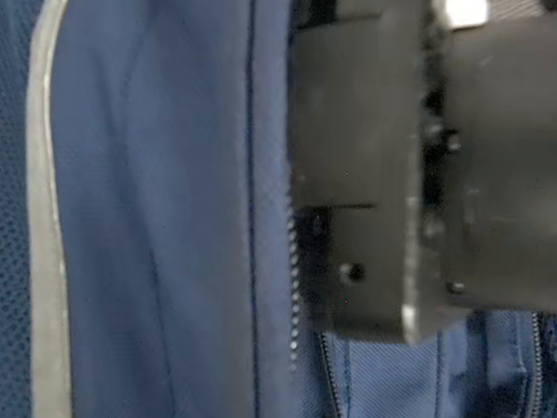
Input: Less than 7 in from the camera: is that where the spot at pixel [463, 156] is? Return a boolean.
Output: true
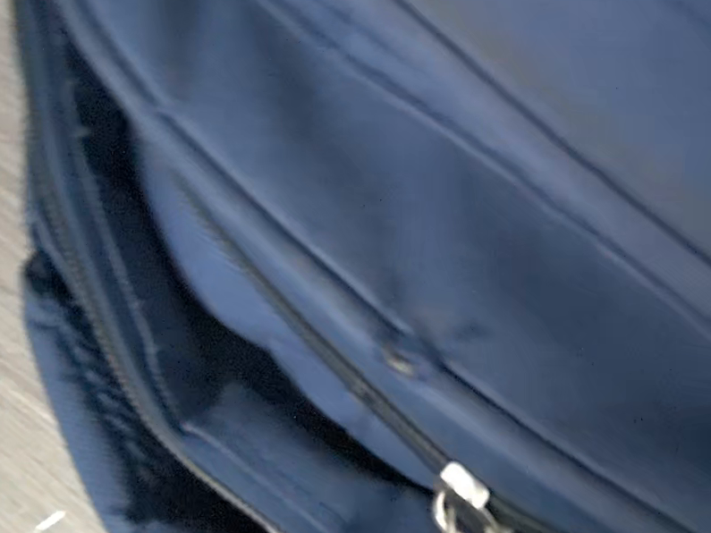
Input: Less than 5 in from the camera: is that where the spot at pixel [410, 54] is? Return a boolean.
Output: true
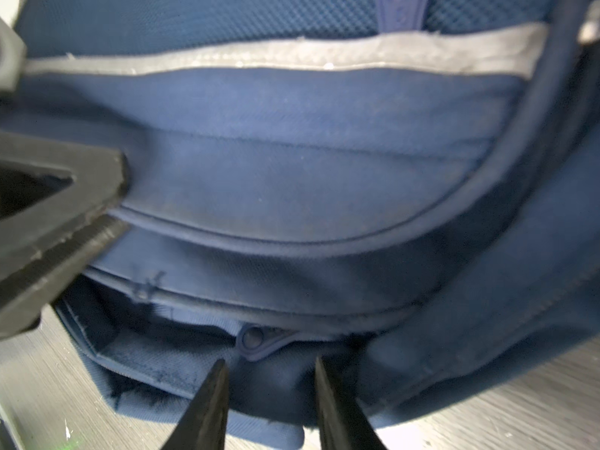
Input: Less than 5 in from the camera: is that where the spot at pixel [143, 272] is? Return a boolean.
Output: true
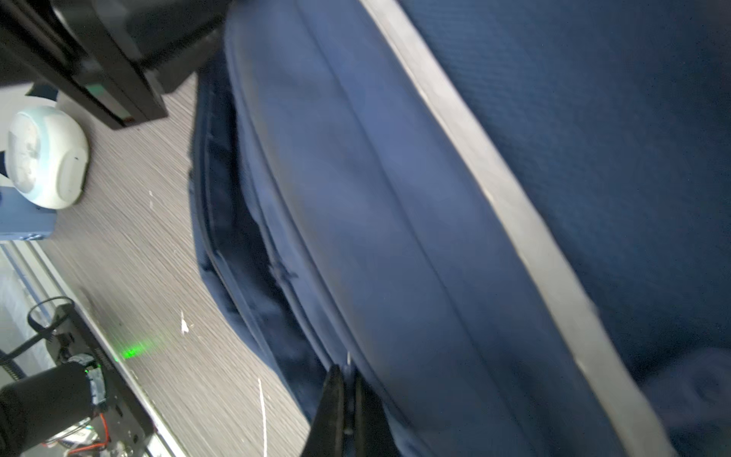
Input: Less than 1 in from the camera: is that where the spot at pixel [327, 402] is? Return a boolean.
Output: false
